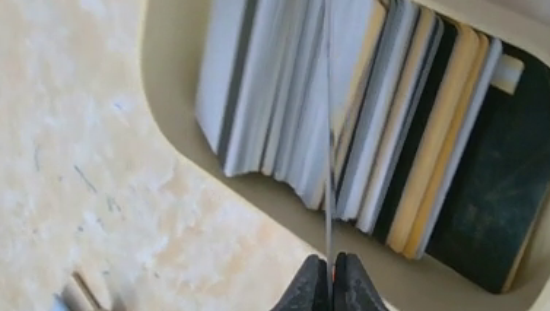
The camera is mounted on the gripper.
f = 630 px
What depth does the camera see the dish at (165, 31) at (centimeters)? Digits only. 27.4
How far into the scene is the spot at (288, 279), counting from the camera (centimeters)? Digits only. 30.9
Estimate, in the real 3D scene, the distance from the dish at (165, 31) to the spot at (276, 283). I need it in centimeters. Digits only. 13.1
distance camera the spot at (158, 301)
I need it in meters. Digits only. 0.388
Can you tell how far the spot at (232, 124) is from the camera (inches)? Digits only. 9.6
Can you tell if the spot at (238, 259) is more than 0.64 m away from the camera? no
